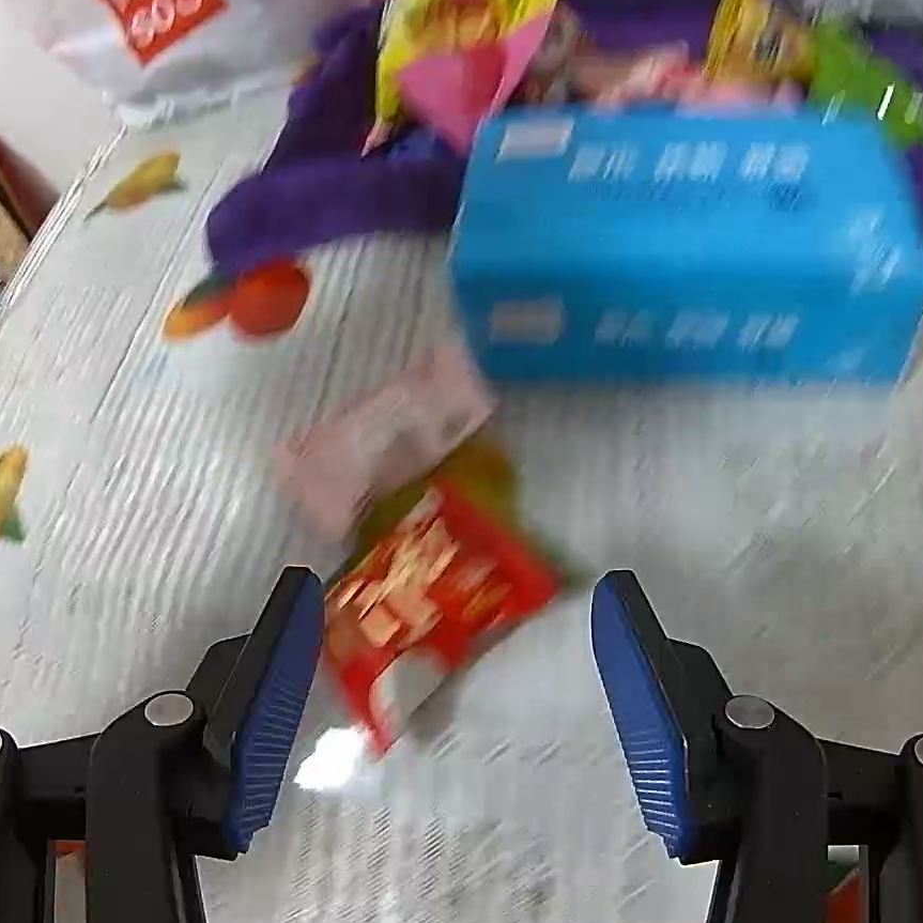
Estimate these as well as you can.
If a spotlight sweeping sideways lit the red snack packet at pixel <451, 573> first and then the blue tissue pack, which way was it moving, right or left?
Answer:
right
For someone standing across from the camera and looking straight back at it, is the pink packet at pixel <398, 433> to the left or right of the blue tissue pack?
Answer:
right
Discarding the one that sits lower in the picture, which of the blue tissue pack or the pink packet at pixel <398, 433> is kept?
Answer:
the blue tissue pack
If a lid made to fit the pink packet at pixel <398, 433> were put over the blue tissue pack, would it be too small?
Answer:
yes
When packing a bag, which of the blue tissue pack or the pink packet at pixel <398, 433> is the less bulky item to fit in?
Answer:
the pink packet
